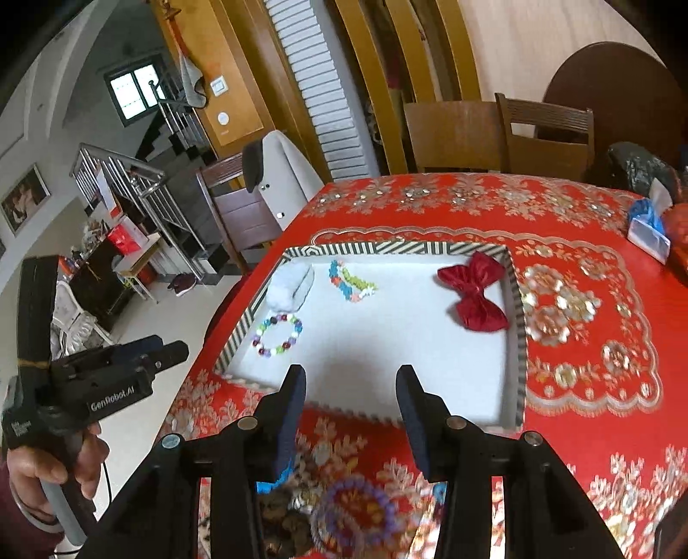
### Depth to the spot at pixel (x=493, y=444), please. In centimeters, please.
6.5 centimeters

### does the spot at pixel (x=314, y=408) sit further than 60 centimeters away from the lens
True or false?
False

### In the actual world, the spot at pixel (x=493, y=444) is how far from the spot at pixel (x=164, y=114) in centimeters?
414.8 centimeters

### What depth does the camera see the spot at pixel (x=499, y=360) at in centimeters?
23.2 centimeters

### Please report the distance between the lens and the spot at pixel (x=164, y=114). In centimeters, please.
218.5 centimeters

### Looking at this photo, what's the depth of the spot at pixel (x=207, y=118) in centimeters?
89.0 centimeters

### Please give distance of the spot at pixel (x=499, y=360) from the spot at pixel (x=227, y=254). In centimeters, please.
233.4 centimeters

### Depth estimate for the spot at pixel (x=227, y=254), please. In centimeters, please.
215.9 centimeters

